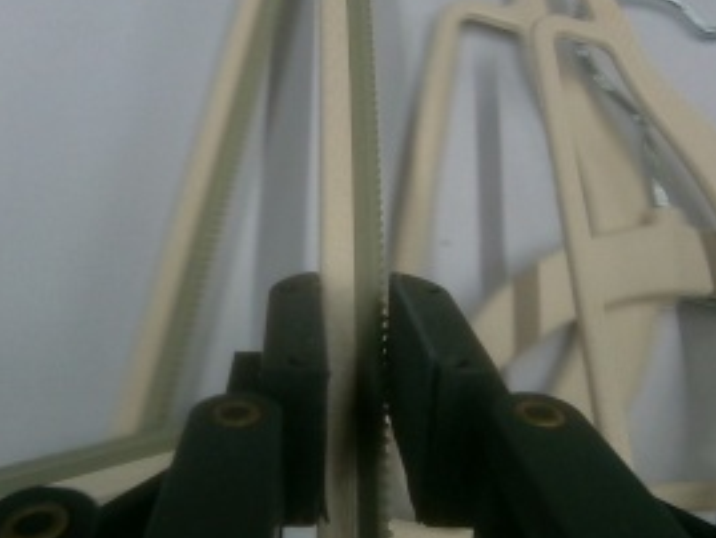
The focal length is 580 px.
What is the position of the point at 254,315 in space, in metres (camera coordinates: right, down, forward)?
(-0.027, 0.012, 0.149)

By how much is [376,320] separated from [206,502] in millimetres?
50

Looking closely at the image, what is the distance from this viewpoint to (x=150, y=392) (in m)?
0.14

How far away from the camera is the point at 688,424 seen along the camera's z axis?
0.524ft

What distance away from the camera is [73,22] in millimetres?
164

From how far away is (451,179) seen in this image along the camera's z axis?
6.65 inches

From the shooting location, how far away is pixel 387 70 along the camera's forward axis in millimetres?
176

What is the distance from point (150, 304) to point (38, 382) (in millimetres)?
33

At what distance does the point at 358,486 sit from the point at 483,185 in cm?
10.7

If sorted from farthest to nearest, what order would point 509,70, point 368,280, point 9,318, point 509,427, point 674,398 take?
point 509,70, point 674,398, point 9,318, point 368,280, point 509,427

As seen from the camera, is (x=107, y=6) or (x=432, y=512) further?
(x=107, y=6)

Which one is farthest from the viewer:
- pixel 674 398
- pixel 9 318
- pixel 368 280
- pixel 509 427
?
pixel 674 398

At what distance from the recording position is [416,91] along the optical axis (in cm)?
17.6

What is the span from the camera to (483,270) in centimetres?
16.3

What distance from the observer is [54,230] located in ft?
0.48

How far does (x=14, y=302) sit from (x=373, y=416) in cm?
10.4

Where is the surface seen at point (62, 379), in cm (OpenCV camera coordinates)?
(-7.4, 2.8, 13.7)

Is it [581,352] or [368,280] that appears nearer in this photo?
[368,280]

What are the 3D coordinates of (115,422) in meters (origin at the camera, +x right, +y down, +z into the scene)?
(-0.059, 0.037, 0.135)

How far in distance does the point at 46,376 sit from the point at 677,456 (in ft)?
0.53

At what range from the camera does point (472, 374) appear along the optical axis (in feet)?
0.24

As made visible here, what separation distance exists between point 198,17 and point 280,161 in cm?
5.3

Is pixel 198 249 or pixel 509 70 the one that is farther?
pixel 509 70
